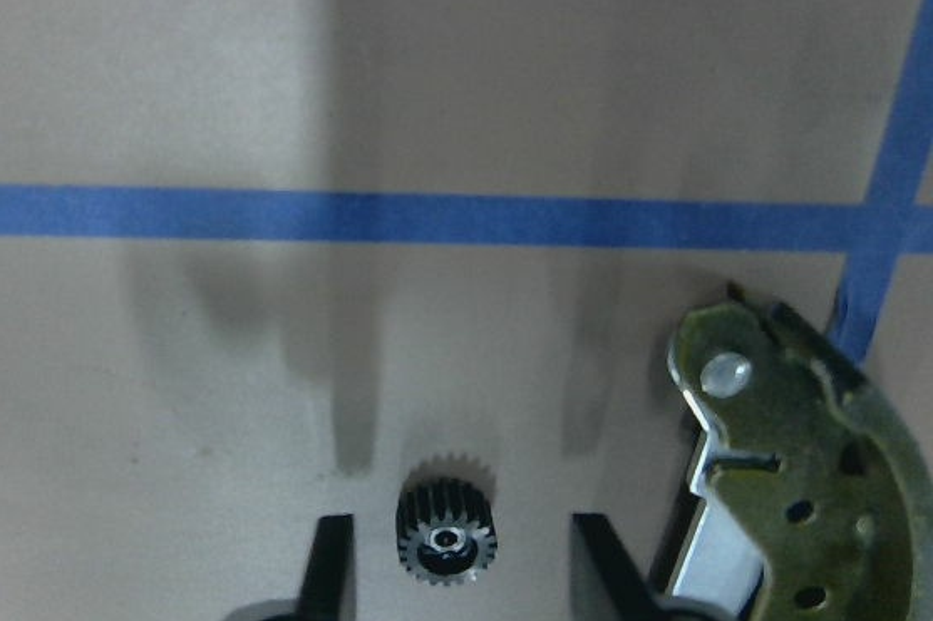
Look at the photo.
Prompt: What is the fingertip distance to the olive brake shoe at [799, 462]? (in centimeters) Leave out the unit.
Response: 7.0

